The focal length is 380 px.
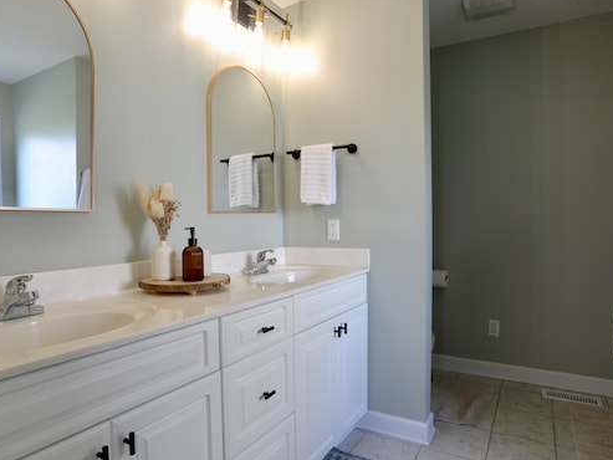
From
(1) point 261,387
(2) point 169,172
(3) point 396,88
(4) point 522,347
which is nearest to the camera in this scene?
(1) point 261,387

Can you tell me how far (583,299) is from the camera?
2418 mm

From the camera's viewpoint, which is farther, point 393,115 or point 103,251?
point 393,115

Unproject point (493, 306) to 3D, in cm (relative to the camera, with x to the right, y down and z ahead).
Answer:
(139, 57, 271)

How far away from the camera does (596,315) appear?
2.39m

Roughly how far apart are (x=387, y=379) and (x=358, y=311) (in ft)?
1.40

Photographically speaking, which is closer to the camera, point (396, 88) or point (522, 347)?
point (396, 88)

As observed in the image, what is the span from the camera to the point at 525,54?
2566 mm

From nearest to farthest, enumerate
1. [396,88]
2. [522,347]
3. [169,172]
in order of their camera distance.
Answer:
[169,172] < [396,88] < [522,347]

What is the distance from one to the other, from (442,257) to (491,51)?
1.57 meters

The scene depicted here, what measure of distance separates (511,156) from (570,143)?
36cm

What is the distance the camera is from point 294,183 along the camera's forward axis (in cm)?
233

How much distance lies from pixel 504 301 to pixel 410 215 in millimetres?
1294

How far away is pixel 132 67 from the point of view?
1530 mm

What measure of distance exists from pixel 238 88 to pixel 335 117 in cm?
56

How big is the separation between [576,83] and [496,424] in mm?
2233

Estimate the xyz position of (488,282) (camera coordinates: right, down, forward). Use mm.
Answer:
(1355, 393, 2719)

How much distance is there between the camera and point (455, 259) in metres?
2.84

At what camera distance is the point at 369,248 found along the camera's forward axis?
2.09 meters

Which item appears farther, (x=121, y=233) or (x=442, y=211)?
(x=442, y=211)

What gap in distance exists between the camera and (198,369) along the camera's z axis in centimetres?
111

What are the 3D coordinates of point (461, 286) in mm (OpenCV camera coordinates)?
(1195, 433, 2812)

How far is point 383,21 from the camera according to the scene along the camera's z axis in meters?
2.02
